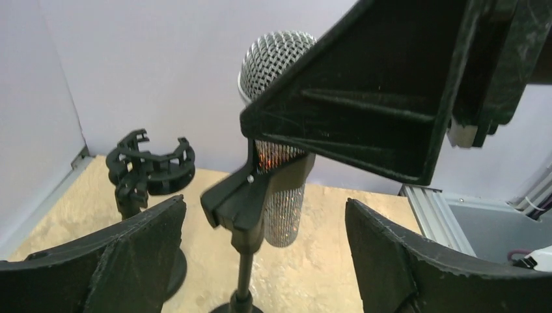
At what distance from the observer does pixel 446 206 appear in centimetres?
63.9

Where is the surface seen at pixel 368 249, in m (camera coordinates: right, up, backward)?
(0.035, -0.036, -0.113)

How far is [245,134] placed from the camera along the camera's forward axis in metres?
0.134

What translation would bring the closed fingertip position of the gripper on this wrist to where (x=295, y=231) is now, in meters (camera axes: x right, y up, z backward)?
(0.023, -0.048, -0.129)

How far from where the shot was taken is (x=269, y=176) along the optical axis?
0.172 m

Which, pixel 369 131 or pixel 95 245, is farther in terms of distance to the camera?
pixel 369 131

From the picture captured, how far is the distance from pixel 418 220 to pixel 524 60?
0.581 meters

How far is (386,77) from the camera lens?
0.327 ft

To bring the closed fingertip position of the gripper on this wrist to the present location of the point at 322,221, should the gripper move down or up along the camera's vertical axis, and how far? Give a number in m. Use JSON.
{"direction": "down", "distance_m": 0.100}

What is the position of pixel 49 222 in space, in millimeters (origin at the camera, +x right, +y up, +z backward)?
(-388, -107, -464)

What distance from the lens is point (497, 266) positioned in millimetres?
69

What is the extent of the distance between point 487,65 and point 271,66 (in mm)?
89

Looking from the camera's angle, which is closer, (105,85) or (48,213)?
(48,213)

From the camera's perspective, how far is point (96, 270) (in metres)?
0.075

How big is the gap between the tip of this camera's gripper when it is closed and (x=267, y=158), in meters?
0.036

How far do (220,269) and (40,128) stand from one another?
1.302 ft

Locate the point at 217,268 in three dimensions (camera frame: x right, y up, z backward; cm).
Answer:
(-10.1, -17.6, -45.0)

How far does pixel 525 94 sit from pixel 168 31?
2.169 ft

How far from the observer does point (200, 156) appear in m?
0.630

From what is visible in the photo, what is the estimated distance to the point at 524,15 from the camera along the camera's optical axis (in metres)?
0.081

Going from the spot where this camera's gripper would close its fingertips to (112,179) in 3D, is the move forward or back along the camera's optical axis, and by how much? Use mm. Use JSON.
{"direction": "forward", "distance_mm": 186}

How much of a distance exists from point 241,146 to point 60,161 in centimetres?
35.7

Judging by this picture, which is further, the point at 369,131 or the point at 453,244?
the point at 453,244

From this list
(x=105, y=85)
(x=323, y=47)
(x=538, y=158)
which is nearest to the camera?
(x=323, y=47)

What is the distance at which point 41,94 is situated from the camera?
1.553ft

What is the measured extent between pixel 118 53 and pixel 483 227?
2.677ft

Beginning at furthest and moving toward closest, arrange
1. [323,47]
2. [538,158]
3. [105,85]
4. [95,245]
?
[538,158] → [105,85] → [323,47] → [95,245]
